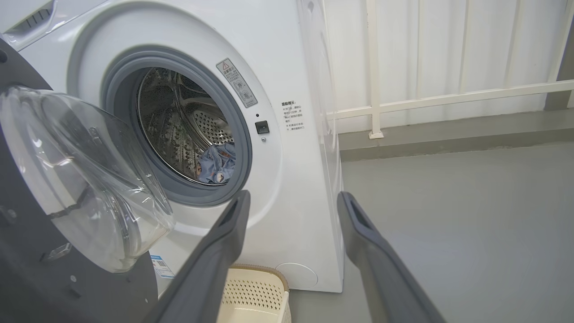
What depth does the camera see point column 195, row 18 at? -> 30.6 cm
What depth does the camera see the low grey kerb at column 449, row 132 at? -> 102.4 cm
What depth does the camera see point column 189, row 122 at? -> 74.7 cm
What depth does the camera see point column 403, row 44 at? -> 94.1 cm
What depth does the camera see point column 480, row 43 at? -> 87.7 cm
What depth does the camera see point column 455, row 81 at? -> 96.4 cm
